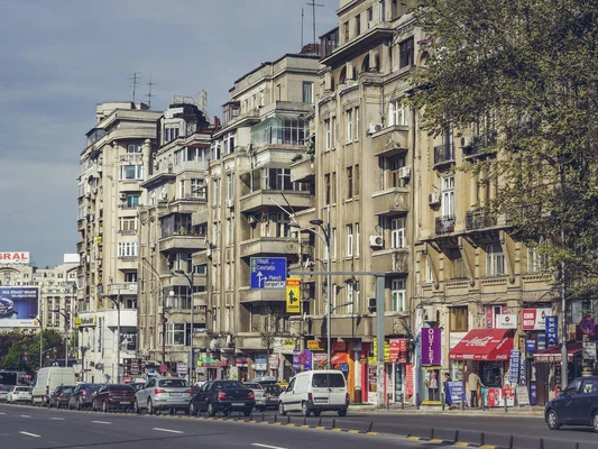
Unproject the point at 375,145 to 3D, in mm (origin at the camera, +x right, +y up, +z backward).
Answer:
(3962, 4107, -63328)

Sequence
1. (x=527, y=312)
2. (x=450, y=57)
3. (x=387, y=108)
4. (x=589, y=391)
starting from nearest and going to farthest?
(x=589, y=391) < (x=450, y=57) < (x=527, y=312) < (x=387, y=108)

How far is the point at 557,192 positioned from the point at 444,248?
22.0 meters

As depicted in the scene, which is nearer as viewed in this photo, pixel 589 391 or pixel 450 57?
pixel 589 391

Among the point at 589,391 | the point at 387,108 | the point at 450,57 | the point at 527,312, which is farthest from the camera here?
the point at 387,108

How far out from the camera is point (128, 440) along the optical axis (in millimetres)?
29330

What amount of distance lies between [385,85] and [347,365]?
1553cm

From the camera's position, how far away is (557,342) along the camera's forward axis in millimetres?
47990

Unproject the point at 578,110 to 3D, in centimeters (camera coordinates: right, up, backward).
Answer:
(792, 323, -3456)

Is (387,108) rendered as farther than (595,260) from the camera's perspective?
Yes

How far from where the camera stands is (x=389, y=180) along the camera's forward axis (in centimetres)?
6364

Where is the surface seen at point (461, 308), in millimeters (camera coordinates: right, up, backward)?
(7519, -3863, -56344)

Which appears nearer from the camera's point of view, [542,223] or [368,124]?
[542,223]

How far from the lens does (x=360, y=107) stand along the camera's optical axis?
6449cm

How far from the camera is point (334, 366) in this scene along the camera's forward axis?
228 ft

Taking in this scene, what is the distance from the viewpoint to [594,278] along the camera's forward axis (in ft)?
125

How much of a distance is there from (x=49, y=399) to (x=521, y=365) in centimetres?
3238

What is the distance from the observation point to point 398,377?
6279 centimetres

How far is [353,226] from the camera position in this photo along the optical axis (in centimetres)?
6599

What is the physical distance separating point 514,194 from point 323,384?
11.9m

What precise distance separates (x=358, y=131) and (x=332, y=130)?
3746mm

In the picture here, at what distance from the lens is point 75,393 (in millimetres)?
63924

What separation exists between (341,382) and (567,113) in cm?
1485
